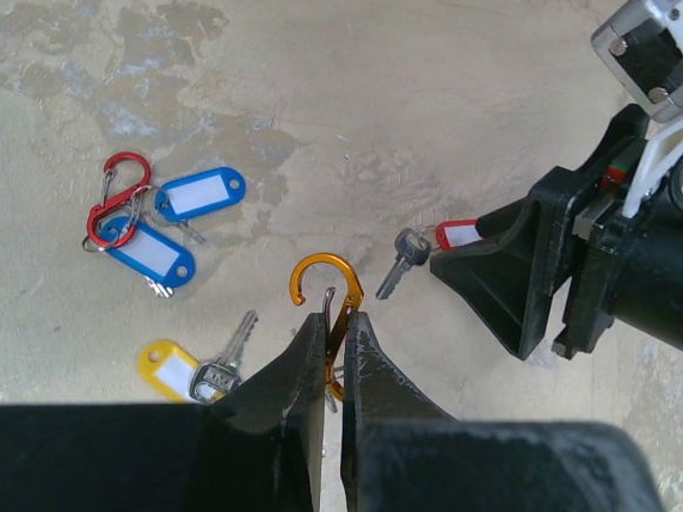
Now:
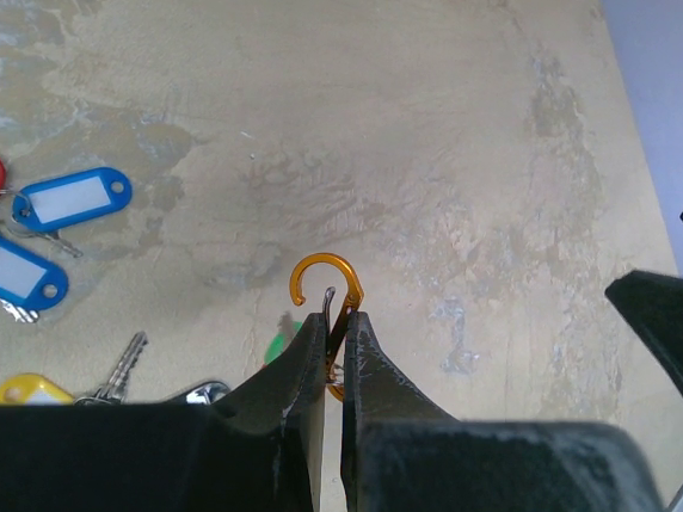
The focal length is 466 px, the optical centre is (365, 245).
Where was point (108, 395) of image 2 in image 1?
[226, 363]
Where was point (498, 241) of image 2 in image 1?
hidden
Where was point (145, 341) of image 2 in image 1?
[256, 319]
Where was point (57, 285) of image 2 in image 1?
[187, 267]
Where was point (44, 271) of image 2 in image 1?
[178, 254]
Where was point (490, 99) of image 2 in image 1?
[572, 99]
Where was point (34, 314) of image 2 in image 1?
[169, 290]
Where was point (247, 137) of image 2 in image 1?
[342, 140]
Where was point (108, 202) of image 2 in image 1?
[227, 196]
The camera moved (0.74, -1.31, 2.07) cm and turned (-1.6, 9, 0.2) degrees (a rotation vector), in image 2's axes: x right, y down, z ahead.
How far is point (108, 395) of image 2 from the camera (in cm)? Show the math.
Match in image 1: (226, 363)
Lens distortion: small
Without the rotation = (226, 363) rotated by (1.6, -9, -0.2) degrees = (143, 357)
Parallax in y = 357 − 395 = -38 px
Pixels from centre = 357 − 245 = 112 px
Depth = (focal length × move down − pixels from centre × move ahead) / parallax = (466 × (-1.31) − 112 × 2.07) / (-38) = (-610.46 − 231.84) / (-38) = -842.3 / (-38) = 22.2 cm
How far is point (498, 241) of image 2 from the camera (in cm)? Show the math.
Match in image 1: hidden, so can't triangulate
Depth by eye ≈ 37.0 cm
